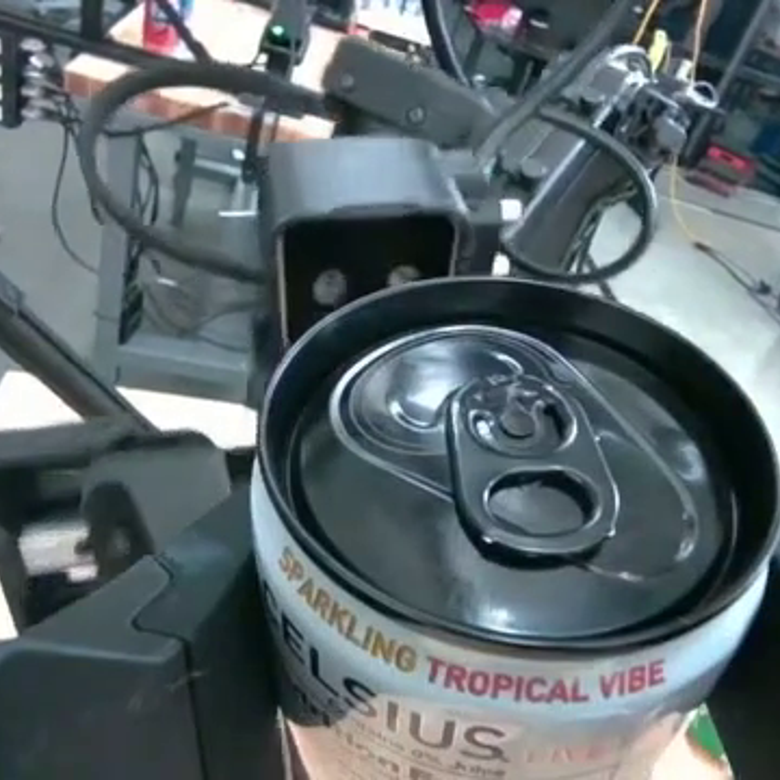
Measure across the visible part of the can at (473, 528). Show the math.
True size ≈ 5.2 cm
Edges: (254, 528), (778, 528)
Size in pixels = 778 − 254 = 524 px
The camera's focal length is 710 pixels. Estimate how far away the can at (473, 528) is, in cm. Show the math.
Depth = focal length × true size / size in pixels = 710 × 5.2 / 524 = 7.0 cm
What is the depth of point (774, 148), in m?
5.02
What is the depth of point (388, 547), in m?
0.07
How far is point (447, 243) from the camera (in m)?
0.17
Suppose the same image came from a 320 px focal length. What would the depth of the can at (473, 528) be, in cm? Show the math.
Depth = focal length × true size / size in pixels = 320 × 5.2 / 524 = 3.2 cm
